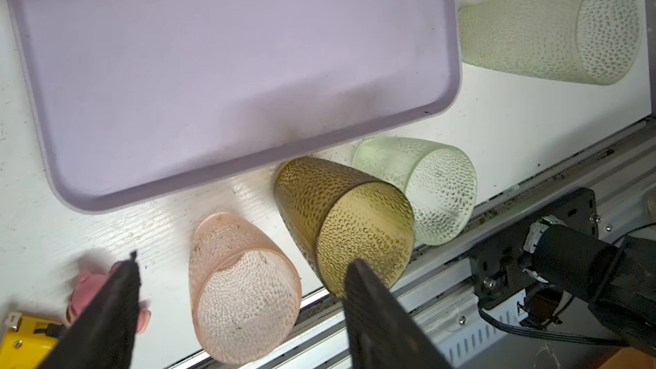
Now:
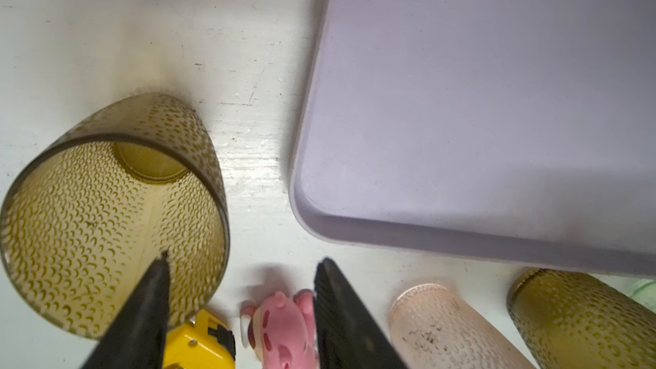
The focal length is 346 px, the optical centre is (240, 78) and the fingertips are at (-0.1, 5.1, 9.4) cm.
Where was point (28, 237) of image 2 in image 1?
out of view
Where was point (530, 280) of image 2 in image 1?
[278, 178]
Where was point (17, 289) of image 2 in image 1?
out of view
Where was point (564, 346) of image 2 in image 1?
[299, 222]
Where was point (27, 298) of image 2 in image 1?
out of view
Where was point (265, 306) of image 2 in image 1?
[75, 290]
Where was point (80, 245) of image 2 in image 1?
out of view
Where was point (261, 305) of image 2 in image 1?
[75, 291]
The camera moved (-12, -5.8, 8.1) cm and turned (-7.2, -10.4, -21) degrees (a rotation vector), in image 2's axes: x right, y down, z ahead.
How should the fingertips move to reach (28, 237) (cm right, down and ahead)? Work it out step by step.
In image 1: out of view, so can't triangulate
Estimated depth: about 12.1 cm
Right of the camera: about -7.4 cm
Down from the camera: about 5.2 cm
Offset = (right, down, depth) - fingertips = (-7.4, 5.2, 12.1) - (-0.1, 5.1, 9.4) = (-7.3, 0.1, 2.7) cm
Between the fingers? no
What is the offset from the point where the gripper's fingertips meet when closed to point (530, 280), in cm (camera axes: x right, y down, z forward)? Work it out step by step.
In image 1: (278, 178)
Lens distortion: small
Without the rotation = (278, 178) rotated by (7.2, 10.4, 21) degrees = (309, 153)
Disparity in x = 309 - 530 = -221 px
Pixels from centre = 309 - 240 = 69 px
Depth = (focal length * move right - pixels from centre * move ahead) / disparity = (346 * (-12) - 69 * 8.1) / (-221) = (-4152 - 558.9) / (-221) = -4710.9 / (-221) = 21.3 cm
Right of the camera: about 17.9 cm
Down from the camera: about 11.6 cm
Offset = (right, down, depth) - fingertips = (17.9, 11.6, 21.3) - (-0.1, 5.1, 9.4) = (18.0, 6.5, 11.9) cm
Between the fingers? no
